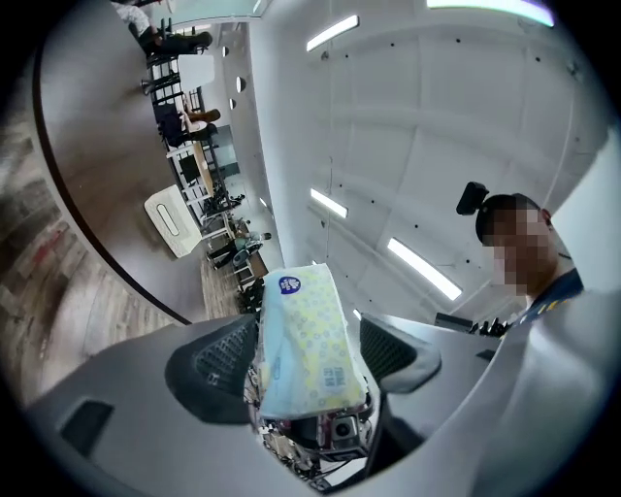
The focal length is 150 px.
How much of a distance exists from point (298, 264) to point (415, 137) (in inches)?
255.19

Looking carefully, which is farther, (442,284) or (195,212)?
(195,212)

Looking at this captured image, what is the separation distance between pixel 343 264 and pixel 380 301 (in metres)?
1.63

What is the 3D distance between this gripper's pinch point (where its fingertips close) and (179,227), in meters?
0.58

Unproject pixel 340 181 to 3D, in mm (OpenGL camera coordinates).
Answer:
(783, 1684, -3611)

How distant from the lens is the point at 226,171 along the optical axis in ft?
25.10

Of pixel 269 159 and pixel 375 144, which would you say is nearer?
pixel 375 144

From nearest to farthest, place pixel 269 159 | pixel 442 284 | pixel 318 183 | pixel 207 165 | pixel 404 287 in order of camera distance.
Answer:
1. pixel 442 284
2. pixel 207 165
3. pixel 404 287
4. pixel 269 159
5. pixel 318 183

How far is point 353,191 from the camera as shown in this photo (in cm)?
338.7

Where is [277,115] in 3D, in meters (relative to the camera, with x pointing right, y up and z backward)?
(-0.777, 3.142, -2.832)

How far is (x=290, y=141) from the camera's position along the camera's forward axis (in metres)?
3.41

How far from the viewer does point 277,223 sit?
16.299ft

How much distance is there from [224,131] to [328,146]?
7029 mm

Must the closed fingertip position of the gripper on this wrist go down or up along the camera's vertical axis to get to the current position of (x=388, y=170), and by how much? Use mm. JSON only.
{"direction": "up", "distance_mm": 1480}

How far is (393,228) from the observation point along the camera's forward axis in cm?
283.4

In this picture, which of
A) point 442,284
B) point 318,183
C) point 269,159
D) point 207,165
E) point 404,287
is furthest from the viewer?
point 318,183

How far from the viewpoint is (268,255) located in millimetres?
7188

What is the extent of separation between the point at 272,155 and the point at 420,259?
3.96 m

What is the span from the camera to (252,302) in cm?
440.3

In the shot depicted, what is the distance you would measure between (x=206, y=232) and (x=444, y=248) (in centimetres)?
518.9

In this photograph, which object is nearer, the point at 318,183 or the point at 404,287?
the point at 404,287

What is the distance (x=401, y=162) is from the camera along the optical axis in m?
2.13

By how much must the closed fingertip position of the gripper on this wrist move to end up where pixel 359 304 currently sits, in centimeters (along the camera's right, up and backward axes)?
(167.4, -195.8, -454.9)

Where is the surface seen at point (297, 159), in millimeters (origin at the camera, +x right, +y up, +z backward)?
(-363, 2460, -3849)

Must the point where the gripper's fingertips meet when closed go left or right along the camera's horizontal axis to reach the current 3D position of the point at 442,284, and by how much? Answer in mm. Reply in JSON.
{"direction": "right", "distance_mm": 1702}

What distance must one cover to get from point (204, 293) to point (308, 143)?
4.37m

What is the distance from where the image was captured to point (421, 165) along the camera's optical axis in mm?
1864
